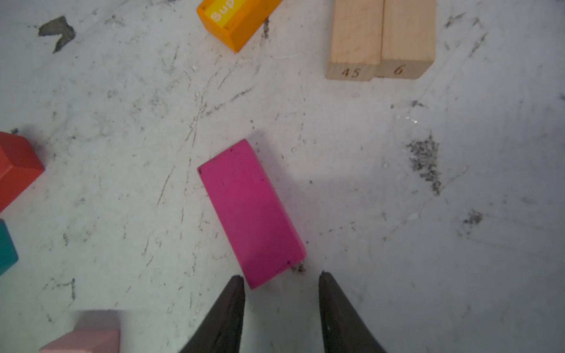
The lateral and vertical move bringing the gripper in line with the smooth magenta bar at (250,210) is 1.2 centimeters left and 2.9 centimeters up.
Ignoring sideways offset, the smooth magenta bar at (250,210) is ahead of the fingertips along the gripper's axis by 1.5 centimeters.
